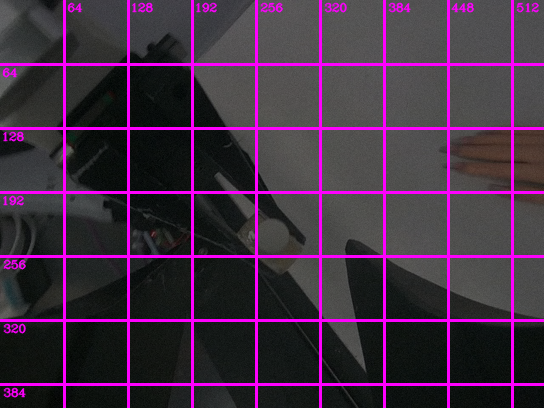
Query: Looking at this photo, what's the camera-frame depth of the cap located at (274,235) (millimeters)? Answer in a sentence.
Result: The cap located at (274,235) is at a depth of 179 millimetres.
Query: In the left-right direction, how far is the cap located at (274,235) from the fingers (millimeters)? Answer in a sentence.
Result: The sideways correction needed to align the end effector with the cap located at (274,235) is 2 millimetres to the right.
